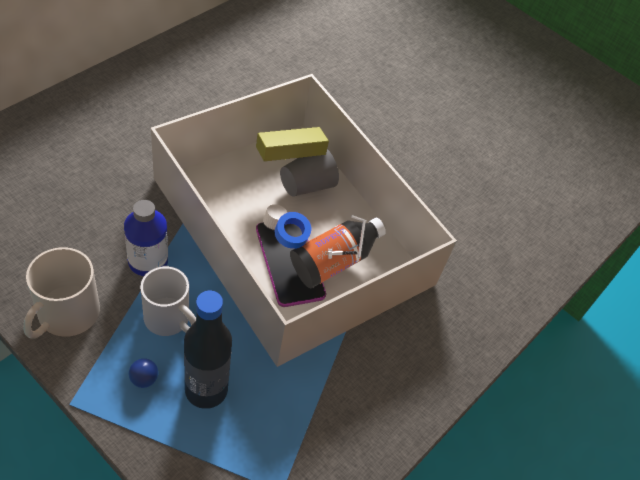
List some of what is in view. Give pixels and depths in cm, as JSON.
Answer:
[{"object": "mug", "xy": [166, 292], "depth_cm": 112.4}, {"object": "cup", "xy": [310, 174], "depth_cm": 124.0}]

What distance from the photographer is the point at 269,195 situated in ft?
4.20

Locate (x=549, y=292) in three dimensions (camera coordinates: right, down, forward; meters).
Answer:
(0.377, 0.086, 1.247)

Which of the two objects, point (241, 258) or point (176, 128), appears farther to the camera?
point (176, 128)

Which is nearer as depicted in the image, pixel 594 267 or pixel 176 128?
pixel 176 128

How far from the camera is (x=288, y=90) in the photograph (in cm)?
129.3

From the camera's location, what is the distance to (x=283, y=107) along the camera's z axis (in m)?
1.32

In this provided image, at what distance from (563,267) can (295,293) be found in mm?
466

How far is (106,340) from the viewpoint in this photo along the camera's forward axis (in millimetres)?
1088

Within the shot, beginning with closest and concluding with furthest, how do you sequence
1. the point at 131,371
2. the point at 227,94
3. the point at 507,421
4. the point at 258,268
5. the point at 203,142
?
the point at 131,371 → the point at 258,268 → the point at 203,142 → the point at 227,94 → the point at 507,421

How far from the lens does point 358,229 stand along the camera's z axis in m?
1.15

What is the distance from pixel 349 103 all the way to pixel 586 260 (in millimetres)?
520

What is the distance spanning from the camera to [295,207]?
127.3cm

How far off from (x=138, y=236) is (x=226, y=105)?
281mm

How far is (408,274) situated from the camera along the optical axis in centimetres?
111.7

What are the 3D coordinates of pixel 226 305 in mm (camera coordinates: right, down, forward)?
(-141, 99, 1146)

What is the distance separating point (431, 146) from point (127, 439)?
0.76 metres

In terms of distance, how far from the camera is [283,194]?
128.7 centimetres
